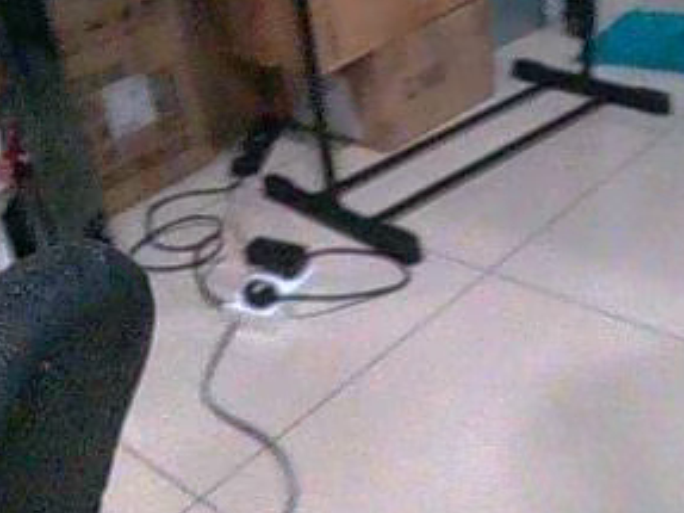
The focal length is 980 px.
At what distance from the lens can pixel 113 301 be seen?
0.295 ft

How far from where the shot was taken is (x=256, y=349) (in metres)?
1.315

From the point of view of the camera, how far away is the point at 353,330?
4.333ft

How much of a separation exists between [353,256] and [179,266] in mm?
269

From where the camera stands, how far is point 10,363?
0.073 metres

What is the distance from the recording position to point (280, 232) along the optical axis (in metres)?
1.550

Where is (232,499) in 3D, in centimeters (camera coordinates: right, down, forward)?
(-12.1, 27.0, 110.1)

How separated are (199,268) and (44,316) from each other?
142.8cm

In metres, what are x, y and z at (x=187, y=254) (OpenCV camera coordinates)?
(-0.240, -0.005, 1.534)

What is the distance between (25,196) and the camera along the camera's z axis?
4.240 ft

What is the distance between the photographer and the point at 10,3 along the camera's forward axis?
3.821ft

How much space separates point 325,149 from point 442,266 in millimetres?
257

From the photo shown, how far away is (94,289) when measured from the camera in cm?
8.8

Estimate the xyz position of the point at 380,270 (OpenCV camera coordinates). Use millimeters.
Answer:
(57, 20, 1431)

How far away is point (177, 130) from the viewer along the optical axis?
170.0cm
